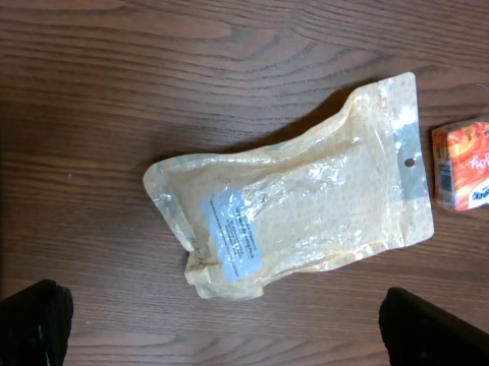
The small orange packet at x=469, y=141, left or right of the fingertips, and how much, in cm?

Roughly 21.1 cm right.

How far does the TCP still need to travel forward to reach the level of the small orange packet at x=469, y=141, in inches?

7.8 in along the approach axis.

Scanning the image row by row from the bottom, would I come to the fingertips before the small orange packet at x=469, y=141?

Yes.

